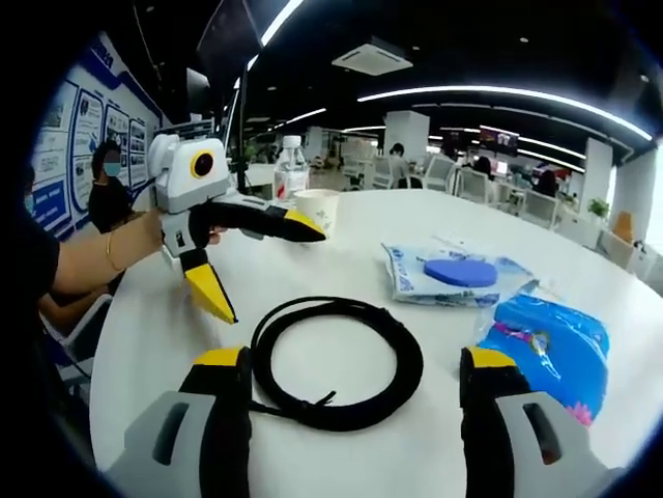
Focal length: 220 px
[request] Is point (511, 228) less than 100 centimeters out from the lens? Format: JSON
[reply] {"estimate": true}
[request] Of point (370, 82) and point (169, 308), which has the smaller depth? Format: JSON
[reply] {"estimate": "point (169, 308)"}
[request] Which is the more distant of point (458, 102) and point (456, 394)? Format: JSON
[reply] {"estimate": "point (458, 102)"}
[request] Is point (317, 133) farther from the camera than point (227, 357), or is it the other way around? Format: JSON
[reply] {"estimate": "point (317, 133)"}
